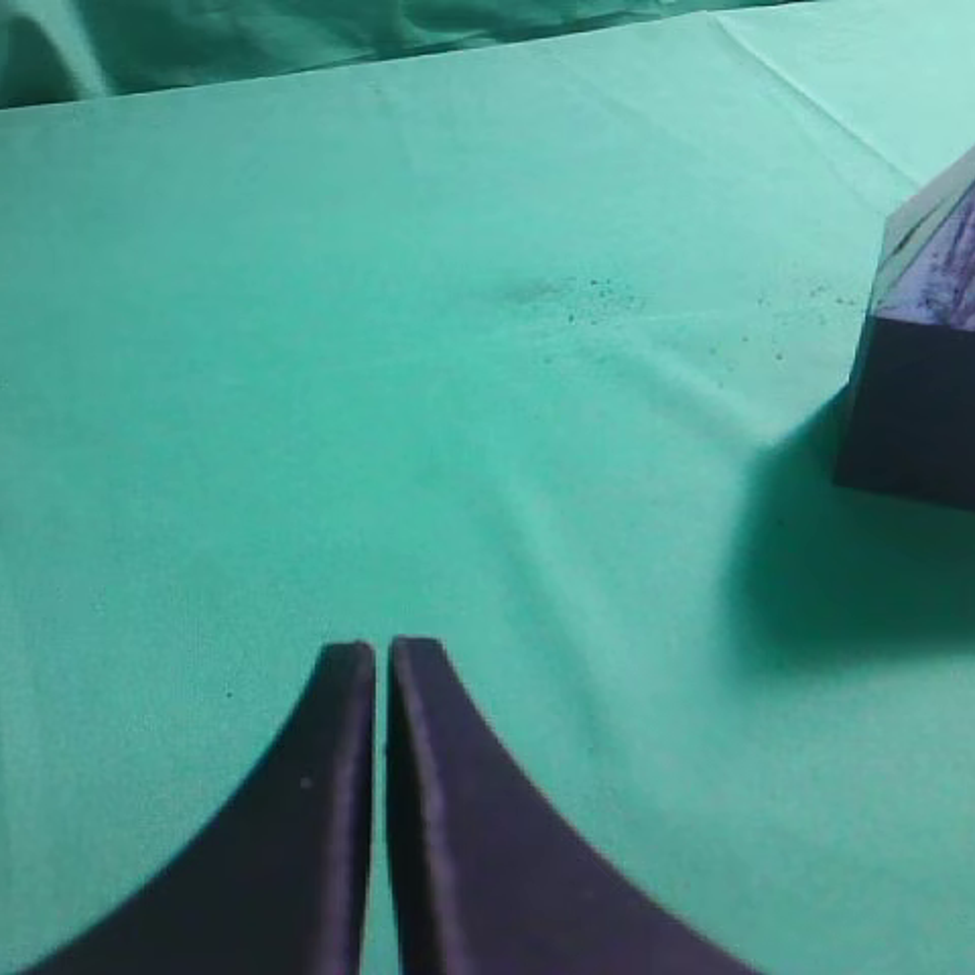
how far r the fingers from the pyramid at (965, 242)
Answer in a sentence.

The pyramid at (965, 242) sits 263 mm from the gripper's fingertips.

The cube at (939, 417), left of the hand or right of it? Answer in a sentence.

The lateral correction needed for the cube at (939, 417) is to the right.

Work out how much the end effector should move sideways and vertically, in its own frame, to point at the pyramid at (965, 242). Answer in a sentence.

To center the pyramid at (965, 242) on the tool axis, the gripper moves 172 mm right and 25 mm up.

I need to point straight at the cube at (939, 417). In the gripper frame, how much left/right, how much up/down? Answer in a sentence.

In the gripper's own frame, pointing the fingers straight at the cube at (939, 417) calls for a shift of 165 mm right and 23 mm down.

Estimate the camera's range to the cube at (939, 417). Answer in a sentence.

The photo places the cube at (939, 417) at a depth of 295 mm.

